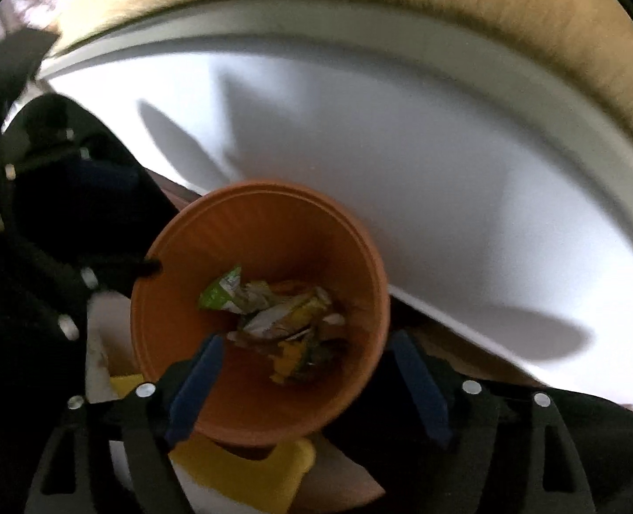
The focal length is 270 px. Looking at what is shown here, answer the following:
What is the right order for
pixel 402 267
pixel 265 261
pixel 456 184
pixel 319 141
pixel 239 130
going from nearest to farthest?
pixel 456 184 → pixel 319 141 → pixel 239 130 → pixel 402 267 → pixel 265 261

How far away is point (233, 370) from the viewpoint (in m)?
0.355

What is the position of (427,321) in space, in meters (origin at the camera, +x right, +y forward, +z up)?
(0.171, 0.383, -0.098)

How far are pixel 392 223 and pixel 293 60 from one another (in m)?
0.163

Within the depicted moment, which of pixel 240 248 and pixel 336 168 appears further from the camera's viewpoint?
pixel 240 248

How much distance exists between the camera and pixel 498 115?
94 mm

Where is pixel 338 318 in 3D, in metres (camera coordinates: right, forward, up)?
(0.033, 0.386, -0.089)

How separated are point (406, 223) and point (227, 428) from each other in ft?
0.781

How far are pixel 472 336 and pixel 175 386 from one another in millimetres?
393

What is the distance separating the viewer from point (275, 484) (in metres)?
0.240

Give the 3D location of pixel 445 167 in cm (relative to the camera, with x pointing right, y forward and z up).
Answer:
(8.1, 14.9, 5.6)

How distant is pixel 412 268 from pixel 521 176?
18.5cm

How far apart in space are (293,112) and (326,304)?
0.282m

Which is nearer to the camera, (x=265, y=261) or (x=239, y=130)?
(x=239, y=130)

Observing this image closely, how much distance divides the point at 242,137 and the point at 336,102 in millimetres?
128

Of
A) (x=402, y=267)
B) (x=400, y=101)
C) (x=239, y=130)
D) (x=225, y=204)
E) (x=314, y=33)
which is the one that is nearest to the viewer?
(x=314, y=33)

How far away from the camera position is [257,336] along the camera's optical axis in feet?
1.307

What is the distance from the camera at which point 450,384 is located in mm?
72

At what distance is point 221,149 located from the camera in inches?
11.20

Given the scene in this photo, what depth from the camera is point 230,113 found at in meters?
0.215

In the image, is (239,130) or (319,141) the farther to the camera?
(239,130)

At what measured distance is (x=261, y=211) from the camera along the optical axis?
0.953 feet

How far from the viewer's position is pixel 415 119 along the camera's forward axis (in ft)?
0.429
